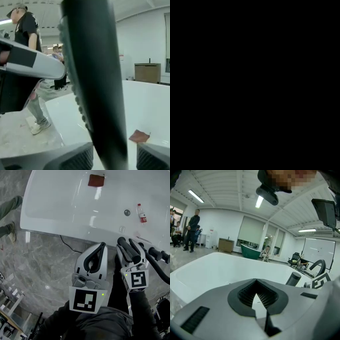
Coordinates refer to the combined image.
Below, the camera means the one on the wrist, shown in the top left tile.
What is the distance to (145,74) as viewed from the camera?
222.1 centimetres

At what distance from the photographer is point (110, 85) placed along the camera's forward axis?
8.3 centimetres

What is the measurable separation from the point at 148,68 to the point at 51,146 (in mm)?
2821

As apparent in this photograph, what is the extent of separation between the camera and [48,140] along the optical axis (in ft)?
3.51

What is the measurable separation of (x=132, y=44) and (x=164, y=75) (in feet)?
5.49

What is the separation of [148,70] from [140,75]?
1.107ft

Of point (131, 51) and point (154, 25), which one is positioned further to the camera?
point (131, 51)

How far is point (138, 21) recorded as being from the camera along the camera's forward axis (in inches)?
98.59

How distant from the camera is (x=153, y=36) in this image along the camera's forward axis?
85.64 inches

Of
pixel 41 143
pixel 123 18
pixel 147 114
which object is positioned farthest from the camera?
pixel 123 18

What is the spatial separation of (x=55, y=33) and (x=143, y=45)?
13.276 feet

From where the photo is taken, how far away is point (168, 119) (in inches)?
15.34

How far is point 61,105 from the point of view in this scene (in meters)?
0.52

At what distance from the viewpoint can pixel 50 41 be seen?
4.40 metres

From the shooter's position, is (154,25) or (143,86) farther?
(154,25)

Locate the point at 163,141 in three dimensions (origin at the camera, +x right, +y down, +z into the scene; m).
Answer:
(0.564, 0.424, 0.394)

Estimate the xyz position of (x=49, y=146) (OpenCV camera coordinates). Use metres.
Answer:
(-0.498, 0.728, 0.970)
